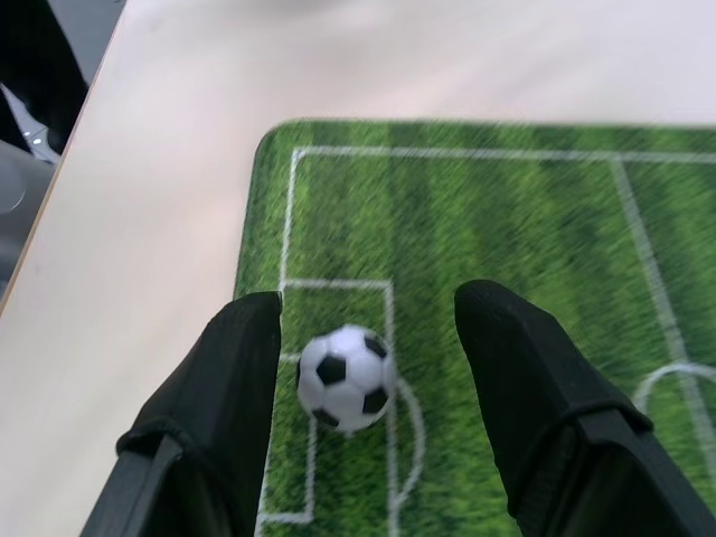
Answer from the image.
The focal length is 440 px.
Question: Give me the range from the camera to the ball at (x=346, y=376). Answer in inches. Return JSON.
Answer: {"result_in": 4}

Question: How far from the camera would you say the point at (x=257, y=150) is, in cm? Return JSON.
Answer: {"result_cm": 15}

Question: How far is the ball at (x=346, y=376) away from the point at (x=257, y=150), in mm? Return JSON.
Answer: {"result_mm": 87}

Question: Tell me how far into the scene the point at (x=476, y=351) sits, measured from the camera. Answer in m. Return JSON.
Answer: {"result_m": 0.11}

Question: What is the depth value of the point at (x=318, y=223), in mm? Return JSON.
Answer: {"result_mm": 138}

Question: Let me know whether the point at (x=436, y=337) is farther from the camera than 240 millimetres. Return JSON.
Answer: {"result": false}

